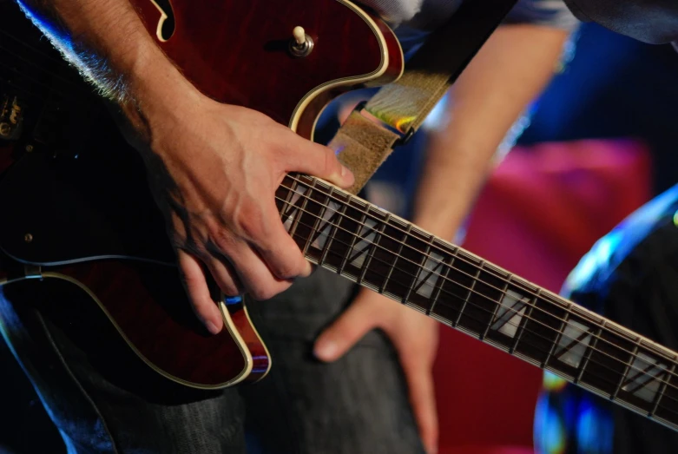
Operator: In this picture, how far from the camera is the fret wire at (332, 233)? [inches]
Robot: 18.5
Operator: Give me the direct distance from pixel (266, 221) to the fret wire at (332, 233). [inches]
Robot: 1.9
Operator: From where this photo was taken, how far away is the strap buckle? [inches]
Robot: 20.0
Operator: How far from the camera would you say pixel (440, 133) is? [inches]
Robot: 23.9
